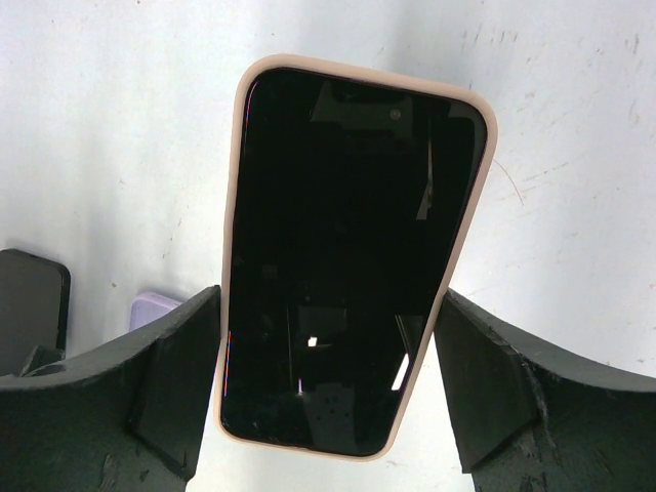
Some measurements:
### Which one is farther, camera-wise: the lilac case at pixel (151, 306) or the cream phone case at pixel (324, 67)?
lilac case

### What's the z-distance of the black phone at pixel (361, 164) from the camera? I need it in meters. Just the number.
0.12

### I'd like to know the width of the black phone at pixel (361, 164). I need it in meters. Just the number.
0.07

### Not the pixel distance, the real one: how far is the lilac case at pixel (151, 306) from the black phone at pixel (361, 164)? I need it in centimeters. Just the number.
27

